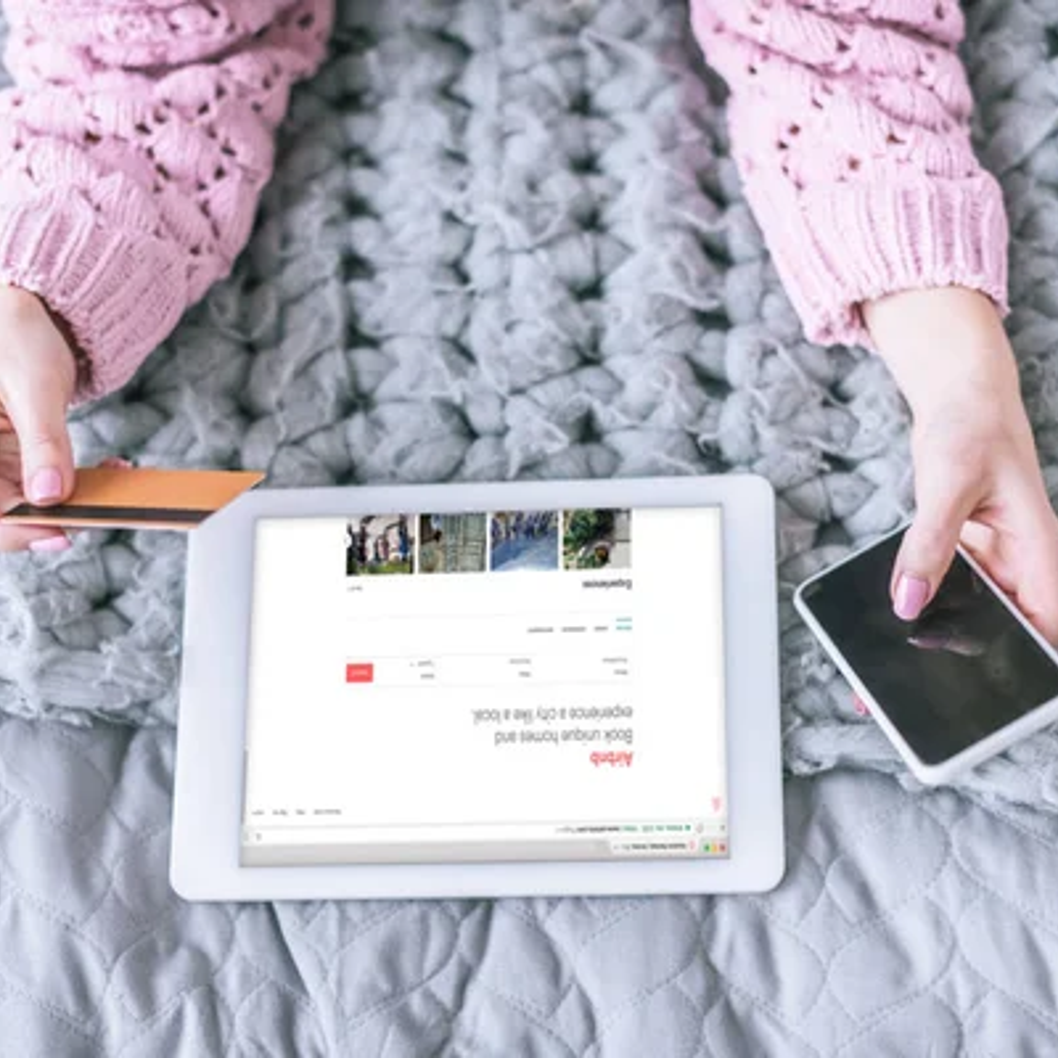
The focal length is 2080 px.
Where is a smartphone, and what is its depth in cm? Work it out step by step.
Position in the image: (937, 662)
Edge pixels: (808, 580), (1046, 726)
Span in pixels = sqrt((1046 - 808)^2 + (726 - 580)^2) = 279 px
Real span: about 9.3 cm
Distance = focal length * real span / span in pixels = 2080 * 9.3 / 279 = 69.3 cm
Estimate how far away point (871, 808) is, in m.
0.714
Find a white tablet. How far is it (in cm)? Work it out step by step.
Position in the image: (480, 694)
Edge pixels: (183, 715), (776, 673)
Span in pixels = sqrt((776 - 183)^2 + (715 - 673)^2) = 594 px
Real span: about 20.5 cm
Distance = focal length * real span / span in pixels = 2080 * 20.5 / 594 = 71.8 cm
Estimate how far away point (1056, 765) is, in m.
0.698
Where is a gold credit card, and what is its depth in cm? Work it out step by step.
Position in the image: (138, 498)
Edge pixels: (1, 517), (263, 480)
Span in pixels = sqrt((263 - 1)^2 + (517 - 480)^2) = 265 px
Real span: about 8.8 cm
Distance = focal length * real span / span in pixels = 2080 * 8.8 / 265 = 69.1 cm
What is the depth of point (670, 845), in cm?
70.3
